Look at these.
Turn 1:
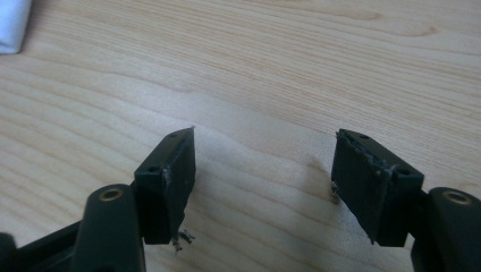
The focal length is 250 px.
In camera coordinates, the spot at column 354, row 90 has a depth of five inches.
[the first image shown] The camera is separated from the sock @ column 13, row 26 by five inches.
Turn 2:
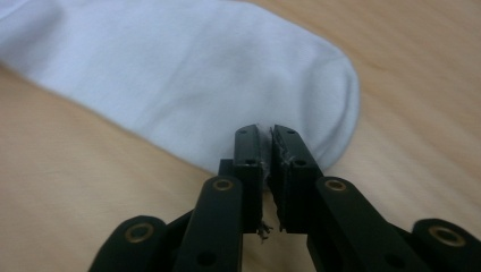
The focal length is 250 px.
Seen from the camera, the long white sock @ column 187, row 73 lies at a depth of four inches.
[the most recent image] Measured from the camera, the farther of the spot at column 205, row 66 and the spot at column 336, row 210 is the spot at column 205, row 66.
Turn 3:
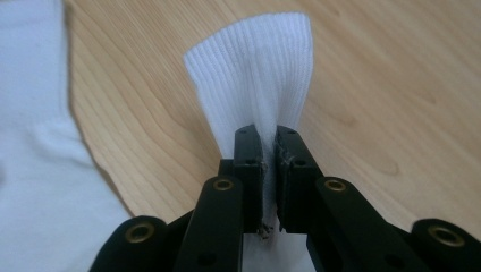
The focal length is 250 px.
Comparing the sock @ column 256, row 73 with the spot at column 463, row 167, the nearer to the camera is the sock @ column 256, row 73.
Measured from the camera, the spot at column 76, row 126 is six inches away.
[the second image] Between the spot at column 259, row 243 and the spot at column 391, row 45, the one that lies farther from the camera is the spot at column 391, row 45.
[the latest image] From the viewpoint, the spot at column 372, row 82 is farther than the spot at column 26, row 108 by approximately one inch.
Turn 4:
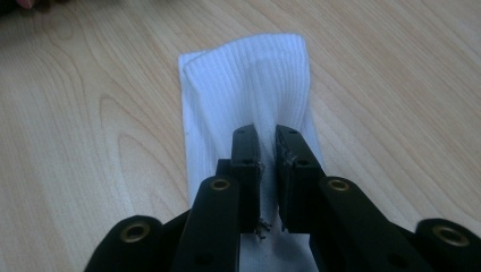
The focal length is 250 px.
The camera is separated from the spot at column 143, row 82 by six inches.
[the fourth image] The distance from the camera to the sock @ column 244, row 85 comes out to four inches.
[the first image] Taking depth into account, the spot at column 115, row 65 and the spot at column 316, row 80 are four inches apart.
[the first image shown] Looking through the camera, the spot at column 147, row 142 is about five inches away.
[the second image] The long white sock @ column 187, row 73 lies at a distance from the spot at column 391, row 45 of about four inches.
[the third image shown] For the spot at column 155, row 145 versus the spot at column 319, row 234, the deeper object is the spot at column 155, row 145.
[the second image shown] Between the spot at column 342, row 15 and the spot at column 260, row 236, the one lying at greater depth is the spot at column 342, row 15.
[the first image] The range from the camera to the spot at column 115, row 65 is five inches.
